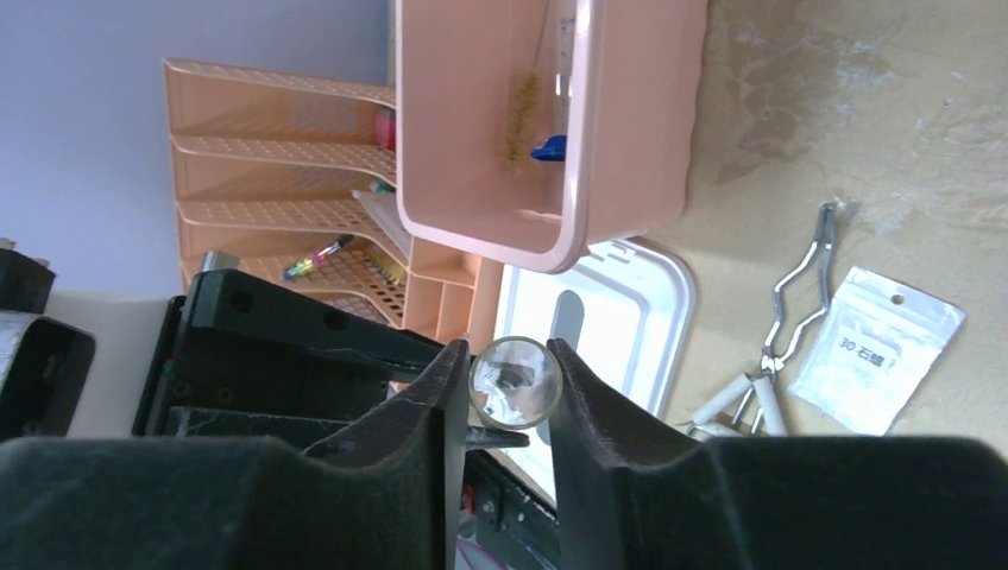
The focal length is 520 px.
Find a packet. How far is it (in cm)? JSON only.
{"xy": [887, 331], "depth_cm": 29.5}
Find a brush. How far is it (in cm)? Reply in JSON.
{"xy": [527, 95], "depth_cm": 45.8}
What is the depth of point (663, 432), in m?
0.08
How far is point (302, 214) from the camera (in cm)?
64.3
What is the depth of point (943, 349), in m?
0.28
